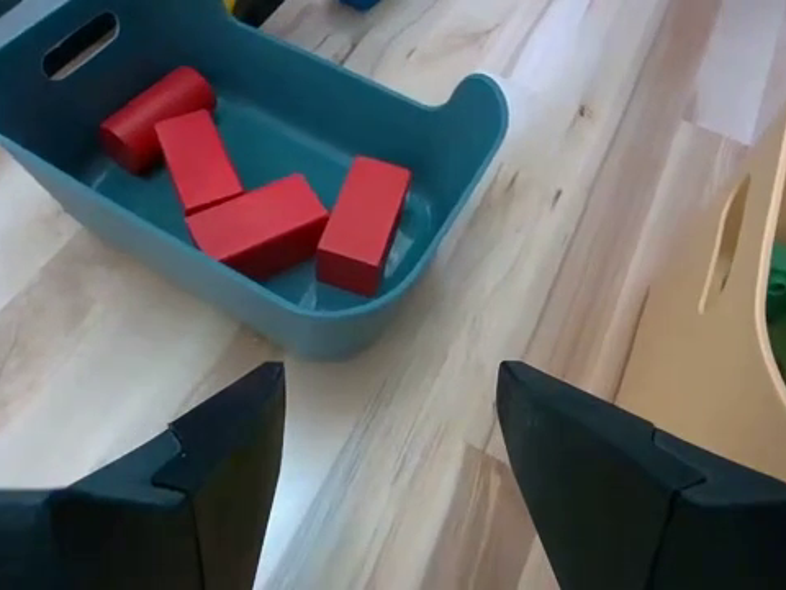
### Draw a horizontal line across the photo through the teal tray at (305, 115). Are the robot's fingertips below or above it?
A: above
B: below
B

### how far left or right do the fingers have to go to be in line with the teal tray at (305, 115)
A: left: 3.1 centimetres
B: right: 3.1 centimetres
A

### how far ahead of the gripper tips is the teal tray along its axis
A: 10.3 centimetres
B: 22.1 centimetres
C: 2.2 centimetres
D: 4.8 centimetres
B

